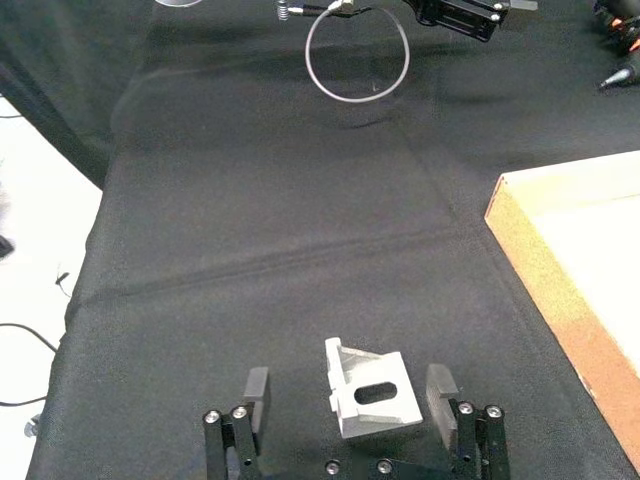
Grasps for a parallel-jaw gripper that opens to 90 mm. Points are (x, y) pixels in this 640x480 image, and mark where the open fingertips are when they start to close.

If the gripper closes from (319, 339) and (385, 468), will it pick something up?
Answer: Yes

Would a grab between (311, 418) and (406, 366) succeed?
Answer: Yes

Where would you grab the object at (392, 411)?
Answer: [[344, 339], [372, 456]]

